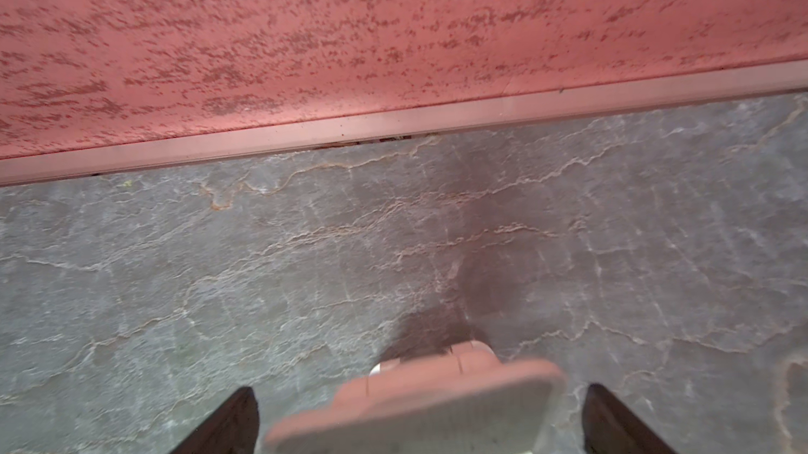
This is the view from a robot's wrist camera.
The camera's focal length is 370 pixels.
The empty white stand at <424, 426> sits 17mm from the gripper's fingertips.
